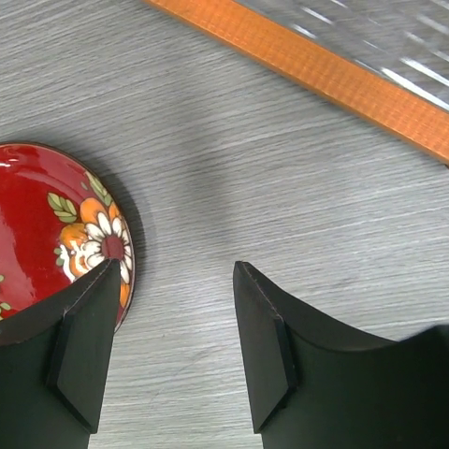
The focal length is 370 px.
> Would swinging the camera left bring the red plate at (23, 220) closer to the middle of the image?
Yes.
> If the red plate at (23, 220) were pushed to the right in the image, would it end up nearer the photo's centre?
Yes.
